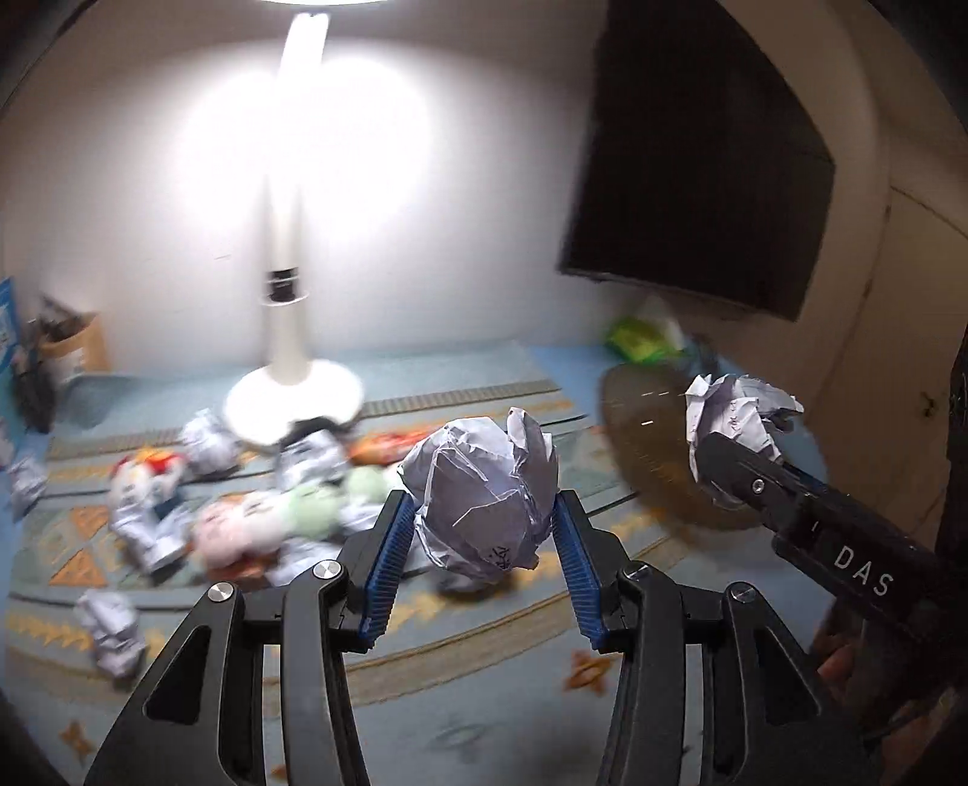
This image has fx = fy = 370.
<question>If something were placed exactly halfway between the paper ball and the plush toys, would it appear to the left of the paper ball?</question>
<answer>Yes</answer>
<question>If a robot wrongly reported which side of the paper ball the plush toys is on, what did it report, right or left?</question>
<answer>Right</answer>
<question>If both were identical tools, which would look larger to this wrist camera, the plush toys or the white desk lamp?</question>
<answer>The plush toys</answer>
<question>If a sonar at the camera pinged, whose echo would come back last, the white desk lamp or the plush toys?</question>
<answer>The white desk lamp</answer>
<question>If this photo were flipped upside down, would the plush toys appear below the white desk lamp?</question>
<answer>No</answer>
